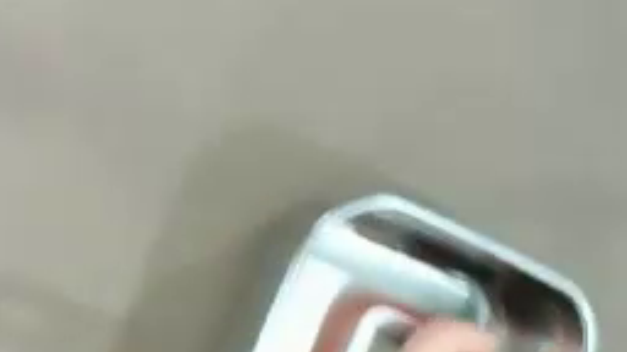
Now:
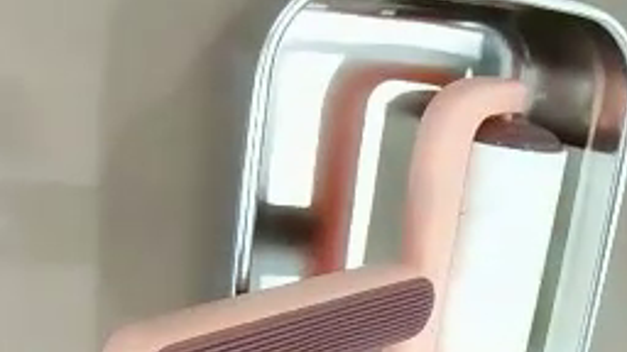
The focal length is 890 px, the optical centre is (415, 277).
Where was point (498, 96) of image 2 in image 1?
[472, 339]
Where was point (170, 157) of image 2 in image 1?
[189, 316]
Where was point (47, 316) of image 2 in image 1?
out of view
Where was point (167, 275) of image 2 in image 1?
out of view
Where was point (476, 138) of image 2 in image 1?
out of view
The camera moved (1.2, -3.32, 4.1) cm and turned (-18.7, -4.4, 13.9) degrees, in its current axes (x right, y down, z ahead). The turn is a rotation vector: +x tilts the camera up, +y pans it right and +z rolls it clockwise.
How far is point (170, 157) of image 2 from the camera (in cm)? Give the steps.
Same point in image 1: (189, 316)
Lens distortion: too large to triangulate
Depth ≈ 26.3 cm
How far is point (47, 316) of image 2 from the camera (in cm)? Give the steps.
Same point in image 1: out of view, so can't triangulate
Depth ≈ 26.1 cm
